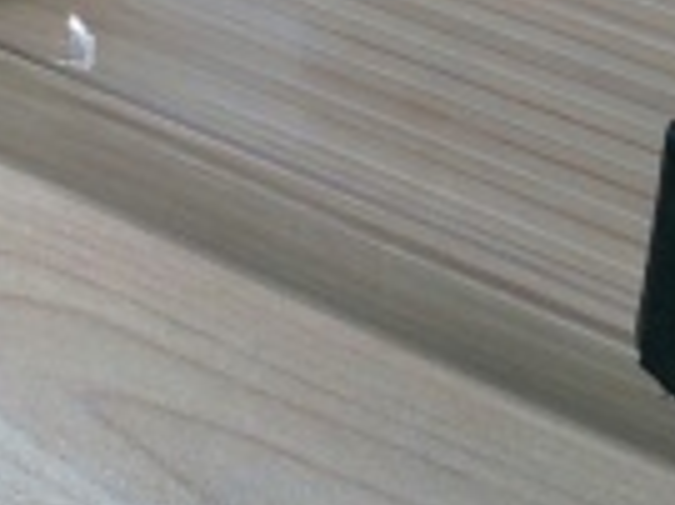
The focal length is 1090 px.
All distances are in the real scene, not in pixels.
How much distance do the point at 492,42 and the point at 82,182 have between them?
0.086m

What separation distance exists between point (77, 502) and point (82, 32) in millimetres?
96

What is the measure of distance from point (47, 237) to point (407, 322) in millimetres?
64

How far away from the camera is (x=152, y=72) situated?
0.691 ft

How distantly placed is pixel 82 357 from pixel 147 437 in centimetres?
1.8

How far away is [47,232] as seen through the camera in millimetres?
190

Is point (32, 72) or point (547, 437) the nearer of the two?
point (547, 437)

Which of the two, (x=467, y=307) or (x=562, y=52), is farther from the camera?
(x=562, y=52)

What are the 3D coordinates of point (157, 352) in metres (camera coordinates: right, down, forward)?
(-0.030, 0.016, 0.179)

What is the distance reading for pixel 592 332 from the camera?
0.187m

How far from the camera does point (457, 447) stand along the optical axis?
0.175 metres

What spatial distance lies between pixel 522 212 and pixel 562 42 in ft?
0.141

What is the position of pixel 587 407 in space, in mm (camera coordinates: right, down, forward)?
(38, 24, 180)

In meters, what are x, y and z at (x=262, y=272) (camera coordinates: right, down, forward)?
(-0.013, 0.003, 0.189)

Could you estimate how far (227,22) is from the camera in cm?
20.2

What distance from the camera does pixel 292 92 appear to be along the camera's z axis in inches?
8.24

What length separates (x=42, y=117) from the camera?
0.203 meters

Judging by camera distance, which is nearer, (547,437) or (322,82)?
(547,437)

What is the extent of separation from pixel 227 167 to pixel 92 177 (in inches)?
0.98

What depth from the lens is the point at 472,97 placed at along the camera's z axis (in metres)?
0.212

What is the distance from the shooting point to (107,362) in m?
0.178
